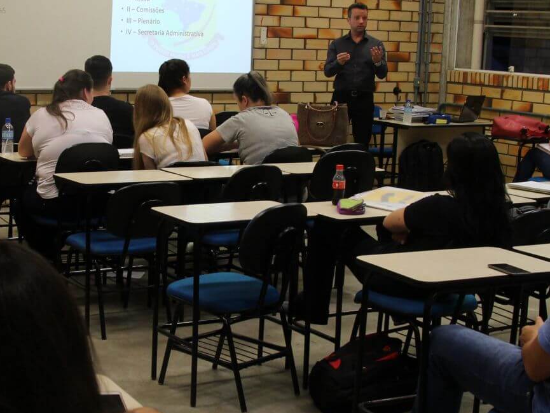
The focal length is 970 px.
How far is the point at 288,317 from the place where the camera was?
4187 mm

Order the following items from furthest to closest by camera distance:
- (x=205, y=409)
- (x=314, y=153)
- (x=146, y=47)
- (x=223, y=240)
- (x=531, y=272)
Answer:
(x=146, y=47) → (x=314, y=153) → (x=223, y=240) → (x=205, y=409) → (x=531, y=272)

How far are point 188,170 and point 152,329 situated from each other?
1058mm

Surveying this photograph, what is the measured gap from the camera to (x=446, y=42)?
399 inches

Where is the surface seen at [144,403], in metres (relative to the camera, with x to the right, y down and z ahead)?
(-0.50, 0.76, 3.70)

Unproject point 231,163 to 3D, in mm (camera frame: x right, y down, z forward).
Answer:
(-264, -253, 5821)

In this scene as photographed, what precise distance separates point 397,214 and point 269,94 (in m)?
2.31

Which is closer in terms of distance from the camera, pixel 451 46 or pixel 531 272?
pixel 531 272

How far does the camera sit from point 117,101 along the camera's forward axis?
20.6 feet

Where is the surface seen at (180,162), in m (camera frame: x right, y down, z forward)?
(-0.52, -0.24, 5.37)

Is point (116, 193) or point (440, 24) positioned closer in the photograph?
point (116, 193)

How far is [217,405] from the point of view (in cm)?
377

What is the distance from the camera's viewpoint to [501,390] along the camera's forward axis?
2.65 meters

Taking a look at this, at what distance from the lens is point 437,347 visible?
9.45 feet

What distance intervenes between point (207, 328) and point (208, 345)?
290 mm

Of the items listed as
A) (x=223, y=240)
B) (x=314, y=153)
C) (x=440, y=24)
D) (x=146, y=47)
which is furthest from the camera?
(x=440, y=24)

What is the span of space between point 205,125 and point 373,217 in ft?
7.62

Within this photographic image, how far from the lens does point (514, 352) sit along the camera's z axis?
8.78 ft

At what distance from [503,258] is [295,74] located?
20.3ft

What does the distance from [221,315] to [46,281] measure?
2731 millimetres

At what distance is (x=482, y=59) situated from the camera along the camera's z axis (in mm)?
10164

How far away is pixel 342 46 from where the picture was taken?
8619 millimetres

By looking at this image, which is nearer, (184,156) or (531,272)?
(531,272)
